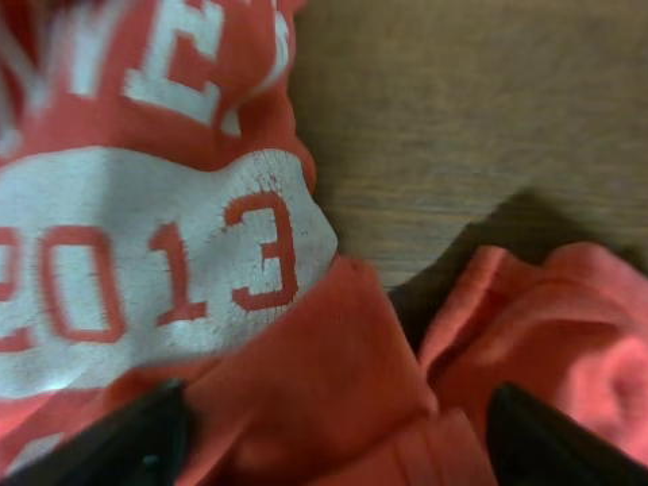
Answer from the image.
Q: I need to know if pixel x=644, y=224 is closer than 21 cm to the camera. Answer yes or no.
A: Yes.
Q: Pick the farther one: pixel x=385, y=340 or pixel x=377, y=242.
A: pixel x=377, y=242
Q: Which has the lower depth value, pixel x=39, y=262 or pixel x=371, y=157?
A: pixel x=39, y=262
